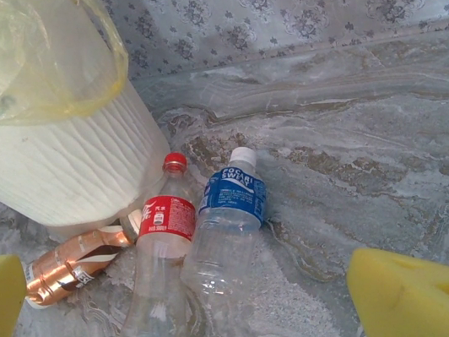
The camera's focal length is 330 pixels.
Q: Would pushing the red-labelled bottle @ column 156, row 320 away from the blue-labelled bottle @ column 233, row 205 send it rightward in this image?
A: no
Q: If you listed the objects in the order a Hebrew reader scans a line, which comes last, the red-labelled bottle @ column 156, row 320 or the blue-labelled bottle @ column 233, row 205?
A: the red-labelled bottle
